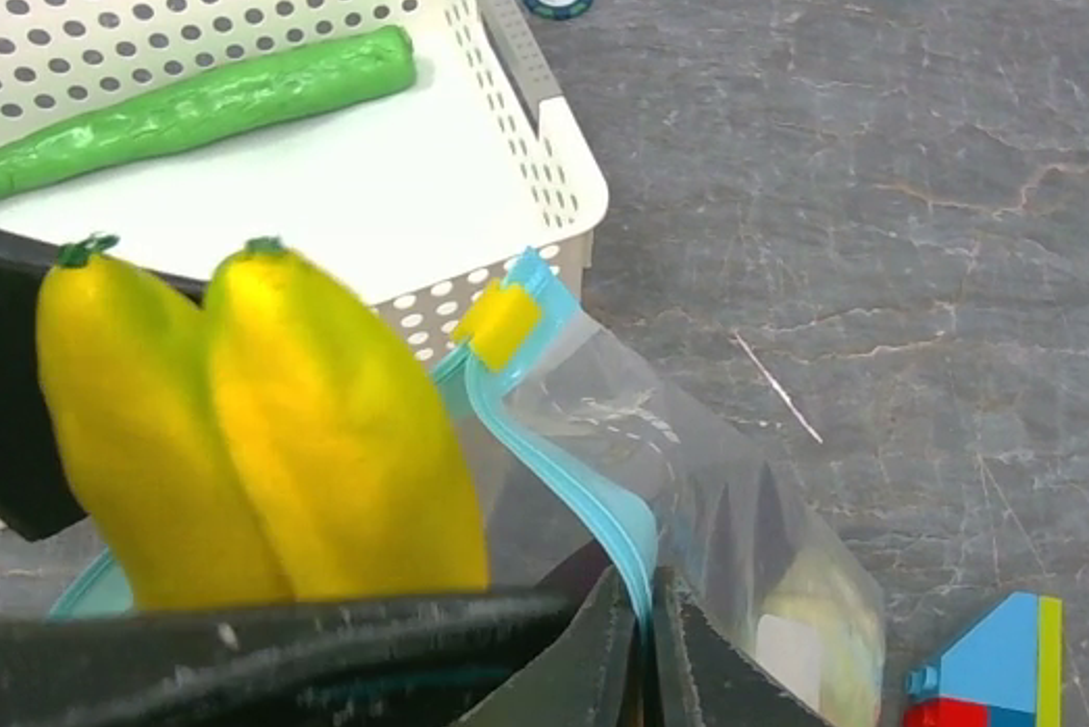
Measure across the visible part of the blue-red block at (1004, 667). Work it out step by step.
Actual size ≈ 5.6 cm
Endpoints: (917, 667), (1060, 667)
Size in pixels = 1060 − 917 = 143 px
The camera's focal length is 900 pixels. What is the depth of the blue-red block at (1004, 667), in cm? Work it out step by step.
Depth = focal length × actual size / size in pixels = 900 × 5.6 / 143 = 35.2 cm
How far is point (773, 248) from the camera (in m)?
0.447
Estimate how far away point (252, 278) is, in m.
0.115
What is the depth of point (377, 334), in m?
0.125
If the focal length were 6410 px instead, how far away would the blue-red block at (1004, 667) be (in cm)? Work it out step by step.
Depth = focal length × actual size / size in pixels = 6410 × 5.6 / 143 = 251.0 cm
